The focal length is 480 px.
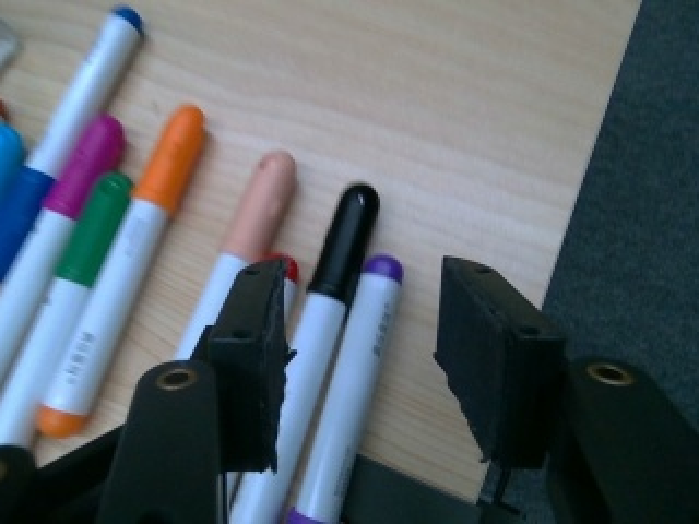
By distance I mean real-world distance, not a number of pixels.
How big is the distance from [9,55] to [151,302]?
0.484 ft

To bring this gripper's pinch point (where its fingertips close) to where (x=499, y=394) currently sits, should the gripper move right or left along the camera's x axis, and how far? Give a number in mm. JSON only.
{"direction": "right", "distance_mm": 21}

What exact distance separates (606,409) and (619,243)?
904 millimetres

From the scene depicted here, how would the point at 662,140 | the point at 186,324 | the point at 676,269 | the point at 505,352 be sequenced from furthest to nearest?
the point at 662,140
the point at 676,269
the point at 186,324
the point at 505,352

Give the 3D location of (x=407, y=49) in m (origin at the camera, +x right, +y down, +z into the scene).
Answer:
(0.026, -0.096, 0.216)

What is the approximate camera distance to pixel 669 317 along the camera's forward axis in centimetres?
81.3

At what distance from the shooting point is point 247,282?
0.299 feet

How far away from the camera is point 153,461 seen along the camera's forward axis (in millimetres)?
53

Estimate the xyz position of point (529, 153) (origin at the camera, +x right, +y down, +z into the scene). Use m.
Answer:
(0.073, -0.044, 0.198)

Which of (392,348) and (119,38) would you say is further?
(119,38)

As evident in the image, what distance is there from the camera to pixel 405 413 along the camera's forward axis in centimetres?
16.9

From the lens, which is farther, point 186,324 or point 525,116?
point 525,116

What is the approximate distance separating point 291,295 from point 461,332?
0.099 meters

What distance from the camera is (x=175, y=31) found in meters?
0.222

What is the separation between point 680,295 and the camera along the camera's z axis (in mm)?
824

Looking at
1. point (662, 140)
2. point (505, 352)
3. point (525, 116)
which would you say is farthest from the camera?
point (662, 140)

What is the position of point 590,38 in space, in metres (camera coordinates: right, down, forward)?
(0.107, -0.099, 0.215)

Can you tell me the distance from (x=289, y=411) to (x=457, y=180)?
111 mm

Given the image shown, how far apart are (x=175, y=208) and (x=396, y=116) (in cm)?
10.0

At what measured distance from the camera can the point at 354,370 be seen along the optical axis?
0.163 m

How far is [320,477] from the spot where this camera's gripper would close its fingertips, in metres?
0.076

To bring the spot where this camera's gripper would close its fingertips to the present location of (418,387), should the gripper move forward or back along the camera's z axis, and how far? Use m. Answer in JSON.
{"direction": "forward", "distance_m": 0.058}

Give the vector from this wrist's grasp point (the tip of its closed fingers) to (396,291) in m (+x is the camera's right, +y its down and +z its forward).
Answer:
(0.014, 0.004, 0.061)

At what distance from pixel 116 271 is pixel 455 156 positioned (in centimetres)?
14.1

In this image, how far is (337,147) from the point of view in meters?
0.201

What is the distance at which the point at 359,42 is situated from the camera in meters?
0.218

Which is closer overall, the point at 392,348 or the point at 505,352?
the point at 505,352
